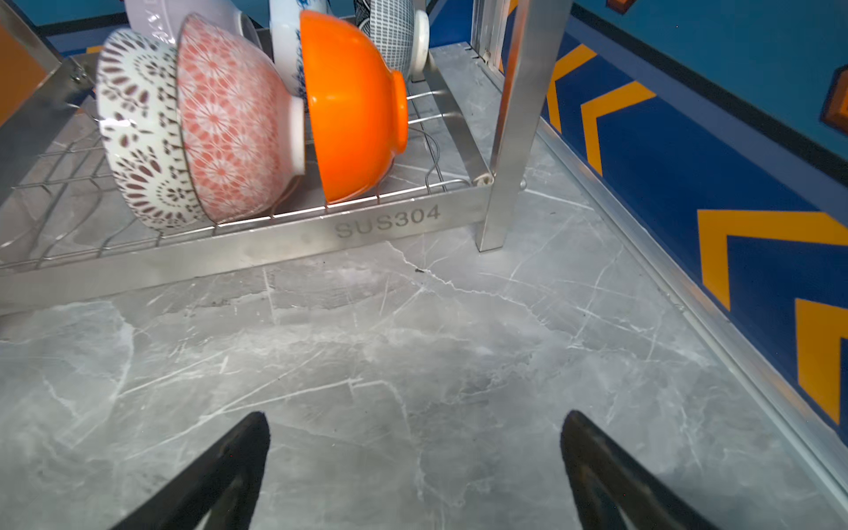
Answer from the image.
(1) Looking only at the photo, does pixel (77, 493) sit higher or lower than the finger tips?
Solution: lower
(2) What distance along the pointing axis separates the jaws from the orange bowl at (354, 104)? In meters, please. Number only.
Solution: 0.117
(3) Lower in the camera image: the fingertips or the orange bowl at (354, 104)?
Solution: the fingertips
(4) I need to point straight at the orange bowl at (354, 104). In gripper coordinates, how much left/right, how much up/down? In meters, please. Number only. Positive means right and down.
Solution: -0.034, -0.085
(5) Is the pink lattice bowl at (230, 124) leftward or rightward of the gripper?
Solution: left
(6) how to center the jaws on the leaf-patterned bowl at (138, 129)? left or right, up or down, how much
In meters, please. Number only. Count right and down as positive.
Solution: -0.142, -0.075
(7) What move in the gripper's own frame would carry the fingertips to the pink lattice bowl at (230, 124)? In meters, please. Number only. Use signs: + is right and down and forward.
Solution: -0.097, -0.077, 0.104
